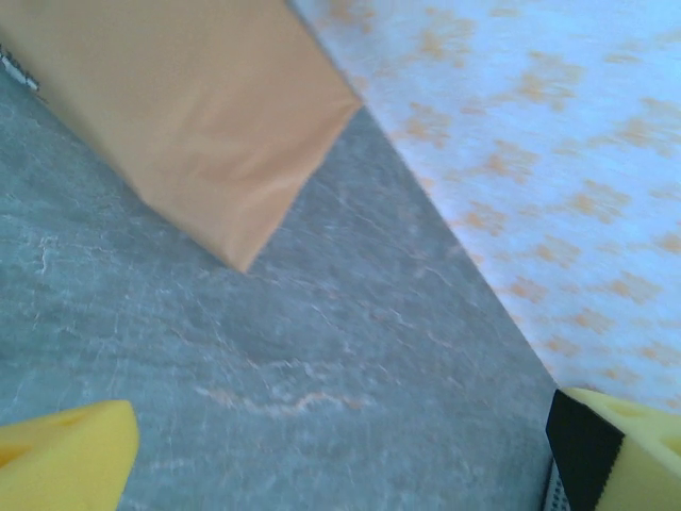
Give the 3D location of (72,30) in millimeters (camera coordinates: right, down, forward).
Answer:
(-146, -126, 230)

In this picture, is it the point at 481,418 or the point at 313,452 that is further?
the point at 481,418

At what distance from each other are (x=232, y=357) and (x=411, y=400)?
0.226 metres

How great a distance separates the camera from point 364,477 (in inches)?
15.88

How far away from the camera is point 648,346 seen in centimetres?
55.2

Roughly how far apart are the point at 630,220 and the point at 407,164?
23.4 centimetres

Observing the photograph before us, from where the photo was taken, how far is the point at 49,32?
221 mm

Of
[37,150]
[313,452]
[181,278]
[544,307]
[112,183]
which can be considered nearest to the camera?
[37,150]

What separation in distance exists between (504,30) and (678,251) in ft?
0.948

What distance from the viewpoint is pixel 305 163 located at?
1.104 ft

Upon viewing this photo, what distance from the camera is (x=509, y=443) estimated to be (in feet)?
1.939

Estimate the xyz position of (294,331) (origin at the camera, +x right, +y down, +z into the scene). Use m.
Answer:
(-0.035, 0.064, 0.360)

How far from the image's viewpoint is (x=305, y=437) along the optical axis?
0.361 metres

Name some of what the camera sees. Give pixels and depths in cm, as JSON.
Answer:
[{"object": "brown paper bag", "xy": [192, 117], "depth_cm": 27.9}]

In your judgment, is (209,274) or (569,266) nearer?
(209,274)

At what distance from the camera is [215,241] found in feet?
0.965

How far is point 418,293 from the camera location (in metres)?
0.474

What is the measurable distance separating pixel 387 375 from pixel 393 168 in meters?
0.221
